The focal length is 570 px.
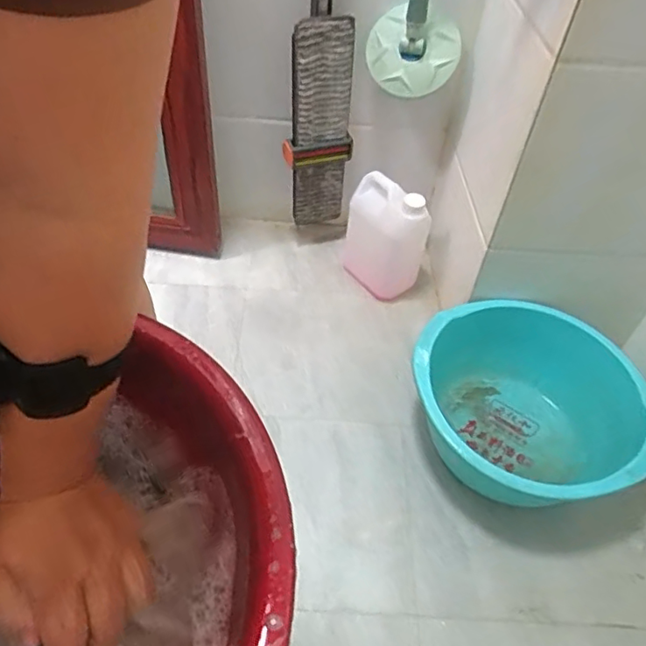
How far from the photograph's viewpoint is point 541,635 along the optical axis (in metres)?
0.787

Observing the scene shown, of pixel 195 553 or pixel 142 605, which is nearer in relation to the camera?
pixel 142 605

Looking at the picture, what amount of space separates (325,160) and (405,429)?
52.1 centimetres

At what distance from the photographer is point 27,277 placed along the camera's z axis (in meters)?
0.265

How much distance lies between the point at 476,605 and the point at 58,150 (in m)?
0.806

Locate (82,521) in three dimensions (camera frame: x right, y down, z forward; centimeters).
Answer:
(-15.1, 12.4, 35.6)

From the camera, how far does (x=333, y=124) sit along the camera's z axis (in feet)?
3.369

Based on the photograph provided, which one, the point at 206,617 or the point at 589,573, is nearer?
the point at 206,617

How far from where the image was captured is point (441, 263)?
43.60 inches

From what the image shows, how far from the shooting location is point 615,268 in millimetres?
1022

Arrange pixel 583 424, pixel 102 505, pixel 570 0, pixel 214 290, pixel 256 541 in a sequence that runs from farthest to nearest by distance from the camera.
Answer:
pixel 214 290 > pixel 583 424 > pixel 570 0 > pixel 102 505 > pixel 256 541

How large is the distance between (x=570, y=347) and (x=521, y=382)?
118 mm

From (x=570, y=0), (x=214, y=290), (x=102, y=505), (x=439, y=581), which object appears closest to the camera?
(x=102, y=505)

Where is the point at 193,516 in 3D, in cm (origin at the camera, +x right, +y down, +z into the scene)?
(-9.0, 13.4, 39.6)

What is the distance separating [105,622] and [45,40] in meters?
0.305

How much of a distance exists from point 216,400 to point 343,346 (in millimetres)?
733

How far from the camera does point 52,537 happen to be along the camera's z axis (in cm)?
34.1

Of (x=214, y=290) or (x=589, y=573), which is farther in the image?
(x=214, y=290)

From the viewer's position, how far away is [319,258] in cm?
122.2

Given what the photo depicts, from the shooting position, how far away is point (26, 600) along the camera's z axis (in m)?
0.328

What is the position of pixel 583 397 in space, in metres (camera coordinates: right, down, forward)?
(0.422, 0.120, 0.943)

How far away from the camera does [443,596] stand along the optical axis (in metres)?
0.811

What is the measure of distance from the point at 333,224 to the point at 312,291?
0.656 feet
